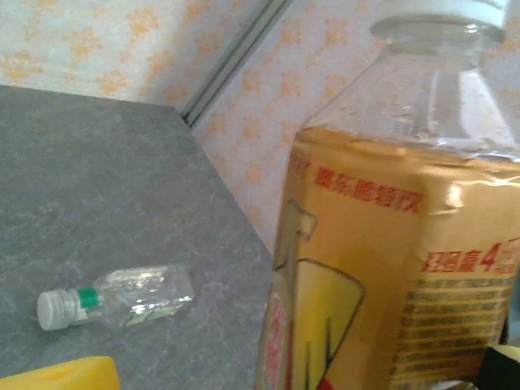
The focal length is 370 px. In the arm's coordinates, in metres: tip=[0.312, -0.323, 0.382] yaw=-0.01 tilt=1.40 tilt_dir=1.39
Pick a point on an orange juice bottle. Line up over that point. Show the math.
Orange juice bottle: pixel (412, 189)
Where the gripper would land: (298, 365)
Offset right in the picture ~ -0.013 m, ignoring height (the point only appears right of the landing spot because of the viewpoint)
Offset up in the picture ~ 0.014 m
Picture right, in the arm's axes = (cos(yaw), sin(yaw)) = (cos(-0.01), sin(-0.01)) = (1.000, -0.010)
Picture up, in the arm's axes = (-sin(yaw), cos(yaw)) = (0.010, 1.000)
Move = offset right * picture right + offset up * picture up = -0.013 * (1.000, -0.010) + 0.014 * (0.010, 1.000) = (-0.013, 0.014) m
Target = tip + move = (0.312, -0.323) + (-0.013, 0.014) = (0.299, -0.309) m
Distance to move = sqrt((-0.013)**2 + 0.014**2) = 0.019 m
Lined up before moving (within 0.02 m)? 0.019 < 0.02, so yes
